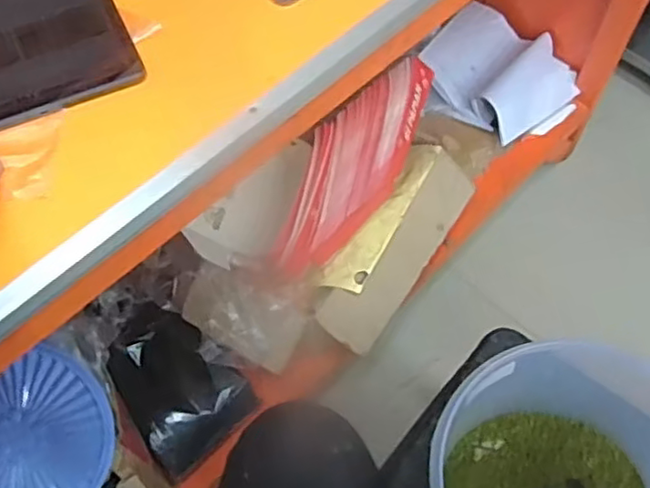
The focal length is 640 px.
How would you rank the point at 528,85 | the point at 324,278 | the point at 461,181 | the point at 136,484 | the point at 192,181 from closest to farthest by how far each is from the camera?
1. the point at 192,181
2. the point at 136,484
3. the point at 324,278
4. the point at 461,181
5. the point at 528,85

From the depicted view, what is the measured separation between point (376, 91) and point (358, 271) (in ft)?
0.95

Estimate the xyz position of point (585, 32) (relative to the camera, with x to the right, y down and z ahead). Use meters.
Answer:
(0.561, -0.452, 1.364)

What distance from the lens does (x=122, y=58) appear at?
1.802ft

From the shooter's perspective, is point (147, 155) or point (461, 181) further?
point (461, 181)

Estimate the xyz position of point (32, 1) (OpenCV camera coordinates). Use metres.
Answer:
(-0.243, -0.201, 0.580)

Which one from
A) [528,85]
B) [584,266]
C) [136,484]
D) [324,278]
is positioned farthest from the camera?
[584,266]

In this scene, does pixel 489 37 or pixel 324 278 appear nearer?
pixel 324 278

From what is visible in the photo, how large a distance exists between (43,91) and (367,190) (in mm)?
579

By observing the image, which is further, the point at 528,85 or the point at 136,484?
the point at 528,85

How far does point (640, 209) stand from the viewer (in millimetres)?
1869

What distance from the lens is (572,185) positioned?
6.384 feet

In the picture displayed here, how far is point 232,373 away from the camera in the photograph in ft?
3.48

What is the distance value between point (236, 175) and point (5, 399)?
53.4cm

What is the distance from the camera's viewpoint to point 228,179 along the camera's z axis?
0.53 meters

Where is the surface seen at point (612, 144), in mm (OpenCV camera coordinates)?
(848, -293, 1840)

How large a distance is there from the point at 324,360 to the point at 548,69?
0.85 m

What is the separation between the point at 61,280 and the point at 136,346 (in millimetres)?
597

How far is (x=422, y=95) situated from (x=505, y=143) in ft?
0.88

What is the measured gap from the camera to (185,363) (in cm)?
105.1

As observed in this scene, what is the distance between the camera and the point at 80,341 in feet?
2.88

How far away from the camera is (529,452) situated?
656 mm

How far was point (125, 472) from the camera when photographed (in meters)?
0.88
